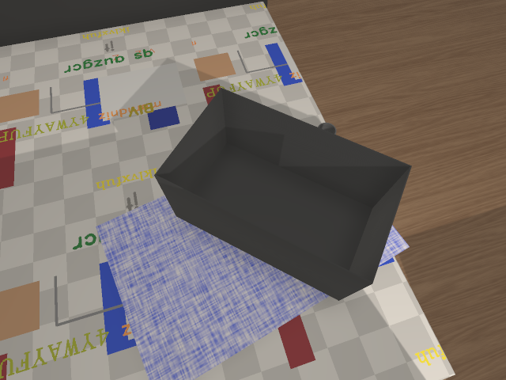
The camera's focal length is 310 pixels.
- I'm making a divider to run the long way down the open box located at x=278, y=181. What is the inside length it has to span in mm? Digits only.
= 273
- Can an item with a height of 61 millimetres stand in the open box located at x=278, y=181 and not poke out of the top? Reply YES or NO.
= YES
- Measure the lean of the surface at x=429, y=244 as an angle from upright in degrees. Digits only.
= 90
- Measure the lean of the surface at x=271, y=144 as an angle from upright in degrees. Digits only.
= 0
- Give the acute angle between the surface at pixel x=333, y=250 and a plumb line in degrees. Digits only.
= 90
